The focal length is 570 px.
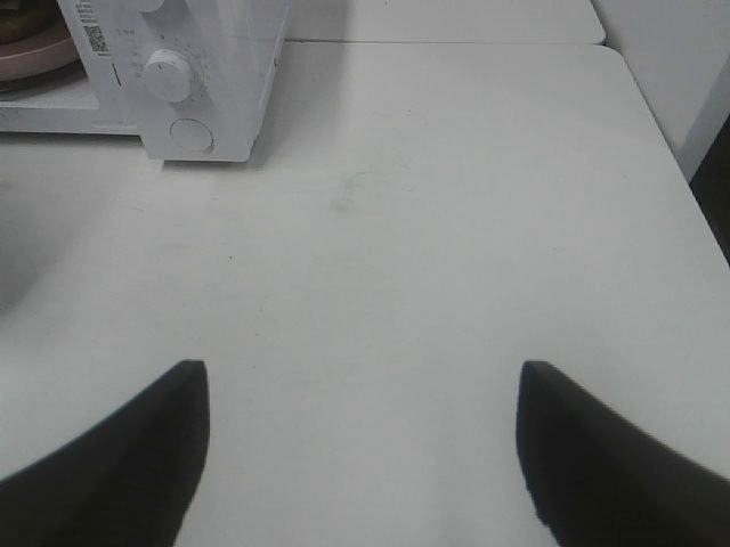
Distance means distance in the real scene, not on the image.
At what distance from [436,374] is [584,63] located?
1.488 ft

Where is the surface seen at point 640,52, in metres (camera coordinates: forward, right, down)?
(0.631, 0.301, -0.218)

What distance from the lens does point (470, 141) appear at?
22.23 inches

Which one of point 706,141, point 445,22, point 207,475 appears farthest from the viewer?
point 445,22

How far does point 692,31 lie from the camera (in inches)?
20.90

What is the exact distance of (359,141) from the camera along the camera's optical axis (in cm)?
56.5

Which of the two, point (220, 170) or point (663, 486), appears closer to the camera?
point (663, 486)

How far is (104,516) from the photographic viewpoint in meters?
0.072

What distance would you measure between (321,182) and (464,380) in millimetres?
230

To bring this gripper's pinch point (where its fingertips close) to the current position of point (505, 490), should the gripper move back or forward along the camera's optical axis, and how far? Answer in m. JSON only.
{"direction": "forward", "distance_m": 0.218}

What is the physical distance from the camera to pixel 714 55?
1.630 feet

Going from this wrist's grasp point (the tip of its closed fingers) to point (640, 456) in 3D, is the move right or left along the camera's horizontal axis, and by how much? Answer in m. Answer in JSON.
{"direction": "right", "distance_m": 0.039}

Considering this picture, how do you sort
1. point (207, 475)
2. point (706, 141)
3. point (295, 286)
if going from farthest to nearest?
point (706, 141)
point (295, 286)
point (207, 475)

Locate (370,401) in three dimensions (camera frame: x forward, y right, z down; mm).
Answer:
(377, 3, 99)

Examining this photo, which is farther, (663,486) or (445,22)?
(445,22)

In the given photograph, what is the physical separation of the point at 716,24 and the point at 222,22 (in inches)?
16.30

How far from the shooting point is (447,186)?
0.521 m

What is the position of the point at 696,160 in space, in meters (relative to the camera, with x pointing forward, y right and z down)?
(0.552, 0.317, -0.088)

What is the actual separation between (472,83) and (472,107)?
47 mm

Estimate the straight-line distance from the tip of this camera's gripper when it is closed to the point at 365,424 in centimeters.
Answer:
25.9

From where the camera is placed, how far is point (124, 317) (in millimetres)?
425

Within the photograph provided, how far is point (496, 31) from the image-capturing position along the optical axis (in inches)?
27.97

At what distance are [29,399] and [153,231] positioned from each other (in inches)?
6.30

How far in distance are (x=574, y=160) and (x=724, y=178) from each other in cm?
14.0

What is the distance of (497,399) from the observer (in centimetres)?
37.8

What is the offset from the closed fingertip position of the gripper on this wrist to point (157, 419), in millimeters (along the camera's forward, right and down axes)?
(-30, -33, -5)

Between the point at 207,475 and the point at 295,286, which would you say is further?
the point at 295,286
